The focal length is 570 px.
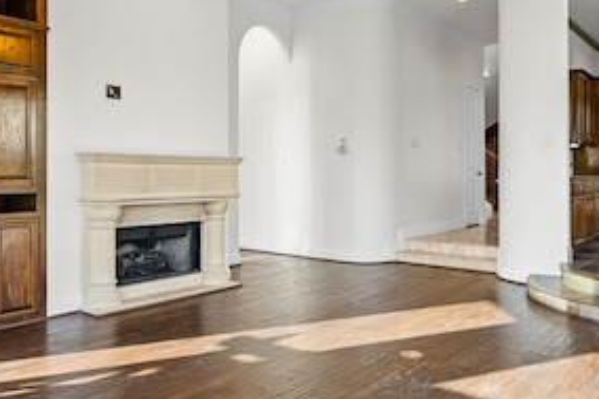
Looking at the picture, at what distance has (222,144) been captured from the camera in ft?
19.4

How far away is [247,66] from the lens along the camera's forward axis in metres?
8.39

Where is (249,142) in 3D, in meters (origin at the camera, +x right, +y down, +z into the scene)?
(-0.73, -0.86, 8.38)

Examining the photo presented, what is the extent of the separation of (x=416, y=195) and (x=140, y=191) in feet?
13.7

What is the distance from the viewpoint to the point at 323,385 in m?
3.12

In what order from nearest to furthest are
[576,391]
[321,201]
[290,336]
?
1. [576,391]
2. [290,336]
3. [321,201]

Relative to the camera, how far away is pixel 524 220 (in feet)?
18.6

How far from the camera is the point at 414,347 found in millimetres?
3745

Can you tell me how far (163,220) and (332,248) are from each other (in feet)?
9.18

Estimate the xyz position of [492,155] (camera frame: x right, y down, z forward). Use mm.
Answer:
(4056, -945, 11767)

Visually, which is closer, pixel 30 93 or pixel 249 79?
pixel 30 93

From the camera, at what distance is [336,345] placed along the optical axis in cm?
381

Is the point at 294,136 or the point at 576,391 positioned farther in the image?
the point at 294,136

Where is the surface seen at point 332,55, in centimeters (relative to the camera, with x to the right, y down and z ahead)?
(44, -189, 736)

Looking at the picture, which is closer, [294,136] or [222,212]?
[222,212]

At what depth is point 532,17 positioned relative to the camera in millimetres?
5452

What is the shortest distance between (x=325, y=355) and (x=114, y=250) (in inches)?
86.0

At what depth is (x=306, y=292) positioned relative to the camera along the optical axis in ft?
17.8

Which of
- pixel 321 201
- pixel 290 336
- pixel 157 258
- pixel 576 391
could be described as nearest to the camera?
pixel 576 391

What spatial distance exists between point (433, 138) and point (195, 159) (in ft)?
13.3

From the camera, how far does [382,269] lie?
22.0 ft

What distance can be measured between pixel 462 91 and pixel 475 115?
542 millimetres

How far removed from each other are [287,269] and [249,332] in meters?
2.63
